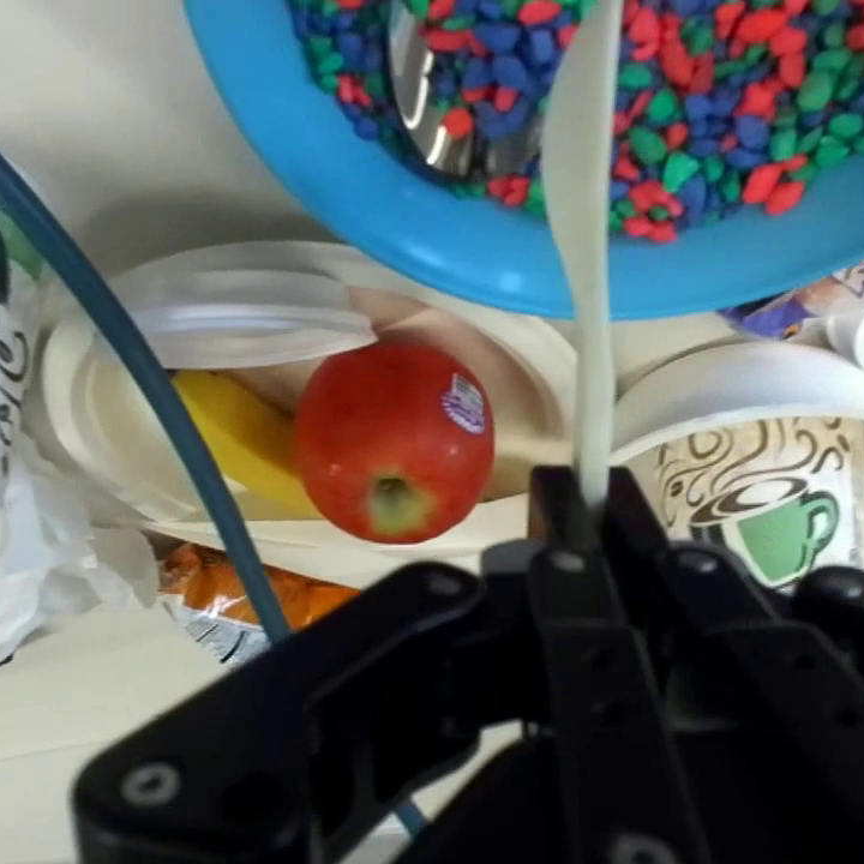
Between the banana and the blue bowl, which is nearer the lens? Use a full sentence. Answer: For the blue bowl versus the banana, closer to the camera is the blue bowl.
How far is the apple at (394, 415) located from the blue bowl at (468, 247) (cm)? Use a full sentence. Answer: In the real scene, the apple at (394, 415) and the blue bowl at (468, 247) are separated by 8.7 cm, point to point.
How wide is the apple where the fingers would close on it (cm)? Use a full sentence. Answer: The span of the apple from edge to edge is 7.1 cm.
How far off is the apple from whoever took this picture (cm)? Use a full sentence. Answer: Judging by eye, the apple is 29.8 cm from the camera.
